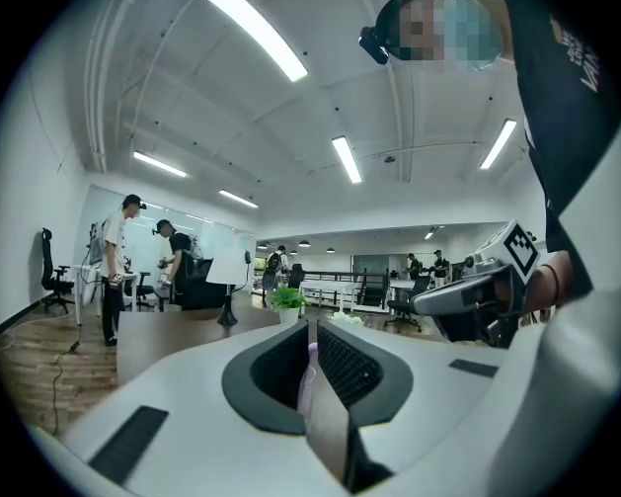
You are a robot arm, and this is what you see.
Input: Would you say the surface at (304, 176) lies more than 8 ft from where the camera is? Reply YES or NO.
Output: YES
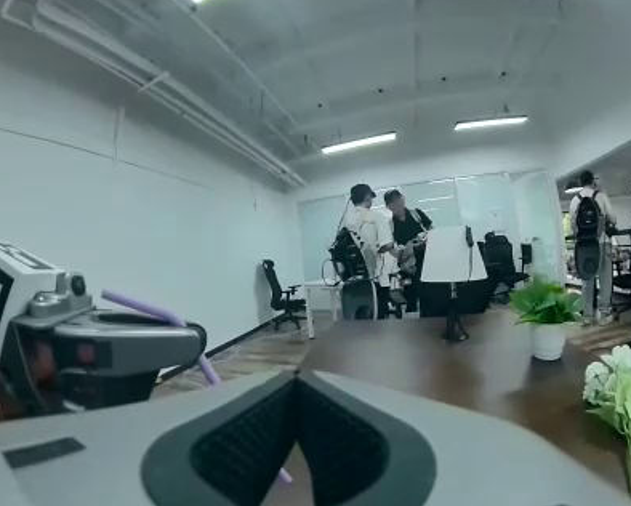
Input: Would you say the surface at (506, 184) lies more than 23 ft from where the camera is? Reply YES or NO.
Output: NO
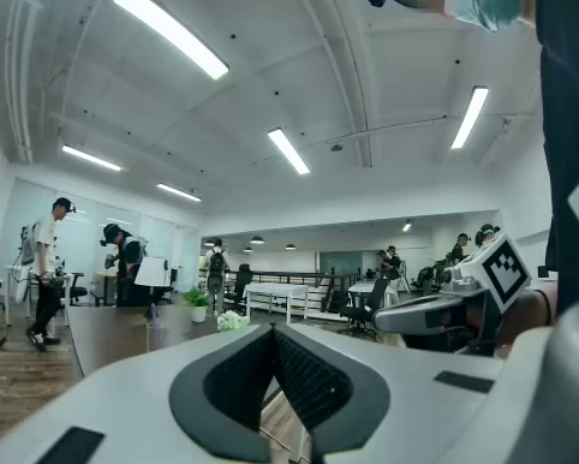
Input: Would you say the surface at (316, 159) lies more than 6 ft from where the camera is? Reply YES or NO.
Output: YES
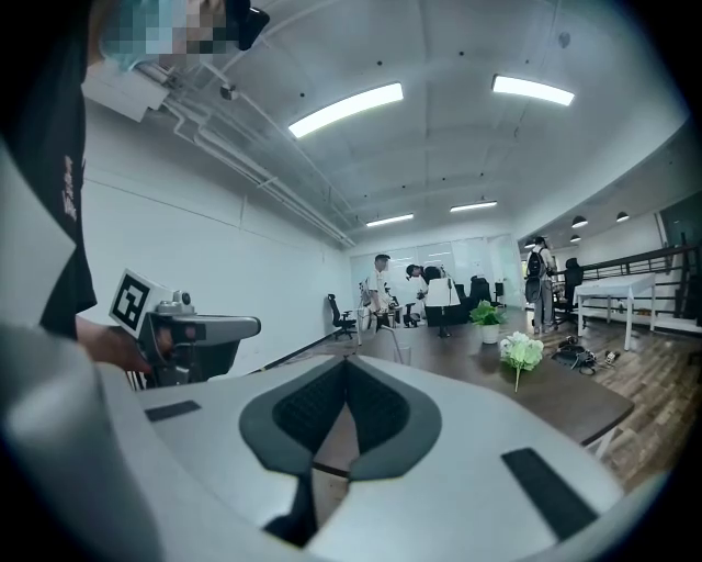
Input: Would you say the surface at (227, 197) lies more than 3 ft from where the camera is? Reply YES or NO.
Output: YES
